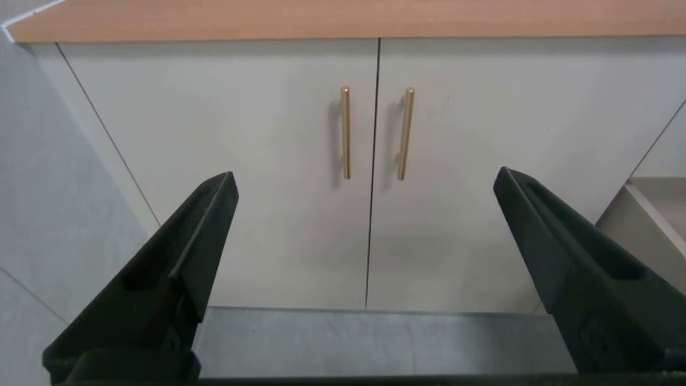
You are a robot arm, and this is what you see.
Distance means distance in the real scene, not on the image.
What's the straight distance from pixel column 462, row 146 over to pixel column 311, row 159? 21.5 cm
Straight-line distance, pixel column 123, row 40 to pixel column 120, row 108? 10.1 cm
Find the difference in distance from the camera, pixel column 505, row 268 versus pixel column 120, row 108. 24.3 cm
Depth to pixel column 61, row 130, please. 47.7 cm
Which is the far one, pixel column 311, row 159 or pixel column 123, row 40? pixel column 311, row 159
